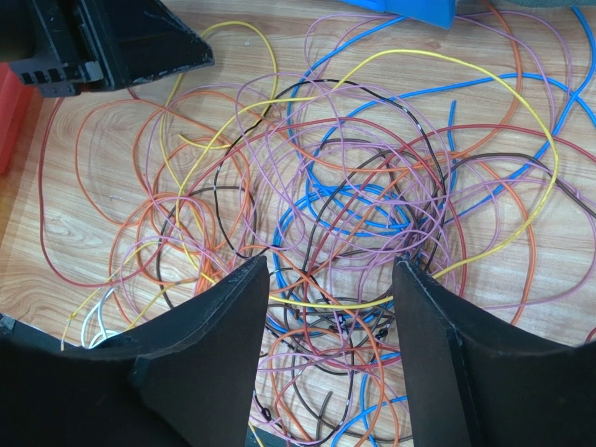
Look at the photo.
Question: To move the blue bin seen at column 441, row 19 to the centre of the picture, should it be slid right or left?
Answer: left

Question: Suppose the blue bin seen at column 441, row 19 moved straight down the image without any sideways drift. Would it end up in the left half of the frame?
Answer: no

